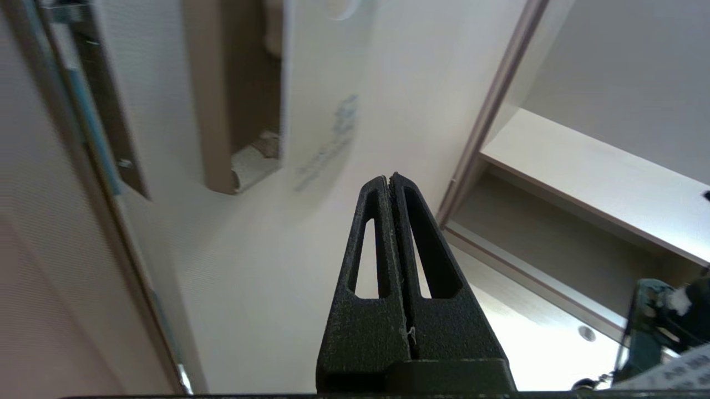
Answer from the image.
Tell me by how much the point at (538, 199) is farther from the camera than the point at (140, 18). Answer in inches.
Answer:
That's about 55in.
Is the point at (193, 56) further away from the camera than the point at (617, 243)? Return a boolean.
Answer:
false
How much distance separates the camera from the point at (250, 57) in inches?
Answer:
Approximately 7in.
